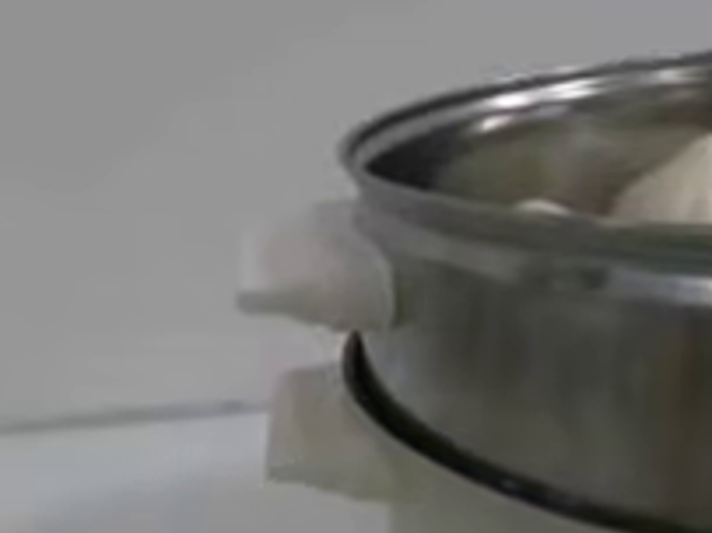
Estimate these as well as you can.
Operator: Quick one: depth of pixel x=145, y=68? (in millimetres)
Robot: That's 690 mm.
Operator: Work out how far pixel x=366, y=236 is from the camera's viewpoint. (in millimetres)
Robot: It's about 347 mm away.
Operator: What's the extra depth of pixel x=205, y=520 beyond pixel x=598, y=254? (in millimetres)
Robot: Pixel x=205, y=520 sits 329 mm further back.
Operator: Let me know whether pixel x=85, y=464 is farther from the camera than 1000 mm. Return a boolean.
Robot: False
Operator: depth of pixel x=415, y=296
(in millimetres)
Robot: Roughly 325 mm from the viewpoint.
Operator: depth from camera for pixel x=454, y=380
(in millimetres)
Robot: The camera is 319 mm from pixel x=454, y=380.
